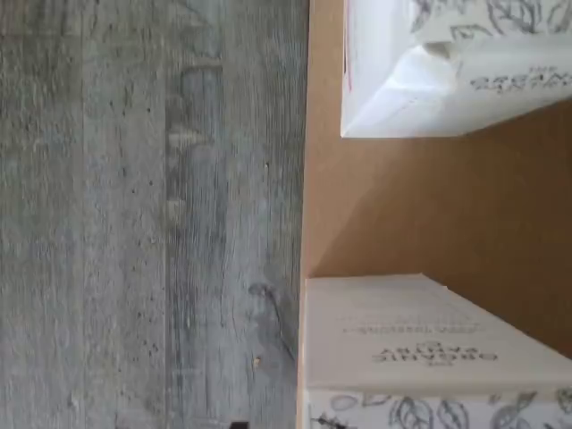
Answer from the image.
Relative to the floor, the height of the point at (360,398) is 0.258 metres.
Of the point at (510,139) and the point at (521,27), the point at (510,139) is lower.
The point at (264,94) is 0.000 metres above the floor.
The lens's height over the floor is 0.369 metres.
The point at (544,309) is 0.080 metres above the floor.
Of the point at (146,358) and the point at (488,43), the point at (488,43) is higher.
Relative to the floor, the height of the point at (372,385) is 0.255 metres.
